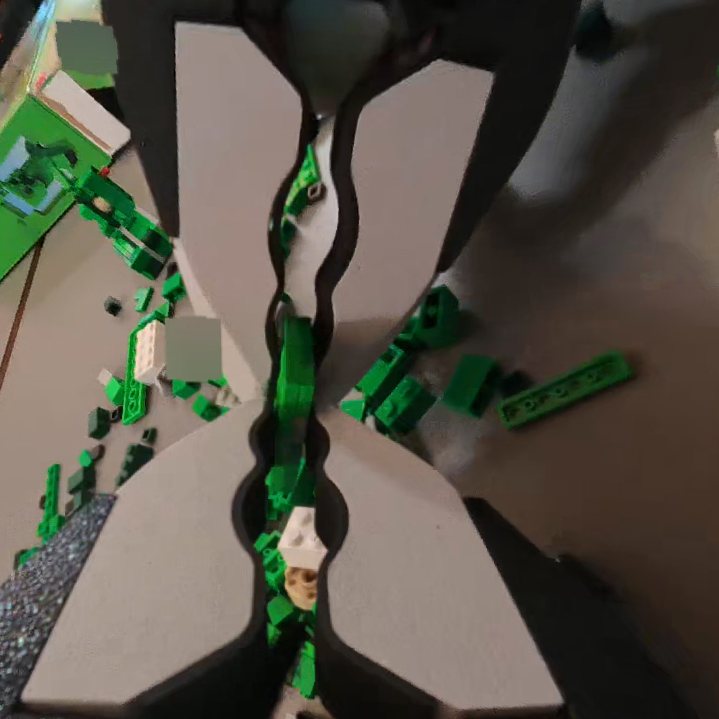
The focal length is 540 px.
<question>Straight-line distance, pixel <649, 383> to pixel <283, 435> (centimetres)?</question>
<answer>8.9 cm</answer>
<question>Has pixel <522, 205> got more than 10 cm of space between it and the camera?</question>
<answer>Yes</answer>
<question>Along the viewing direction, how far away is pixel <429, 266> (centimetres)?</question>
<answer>13.7 cm</answer>
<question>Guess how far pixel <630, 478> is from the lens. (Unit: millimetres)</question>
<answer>133 mm</answer>
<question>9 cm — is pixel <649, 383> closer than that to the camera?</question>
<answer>No</answer>
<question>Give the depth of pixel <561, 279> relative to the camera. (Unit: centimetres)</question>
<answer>17.0 cm</answer>
